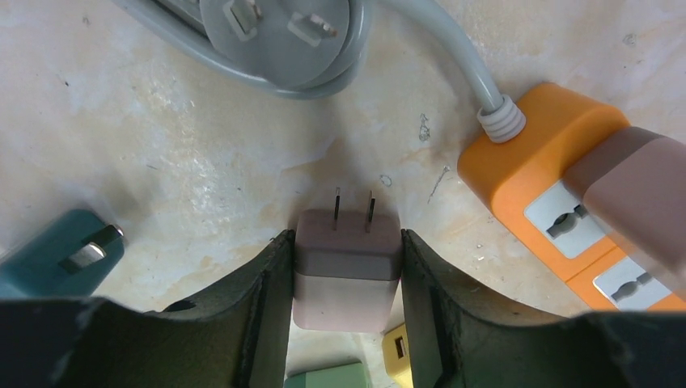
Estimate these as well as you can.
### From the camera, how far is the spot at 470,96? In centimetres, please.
12.9

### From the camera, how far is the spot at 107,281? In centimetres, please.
15.7

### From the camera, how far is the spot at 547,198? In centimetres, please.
11.6

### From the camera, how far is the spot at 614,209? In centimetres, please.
9.1

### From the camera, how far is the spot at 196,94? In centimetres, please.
12.2

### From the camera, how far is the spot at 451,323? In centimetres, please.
7.3

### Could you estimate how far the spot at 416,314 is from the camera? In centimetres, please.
11.0

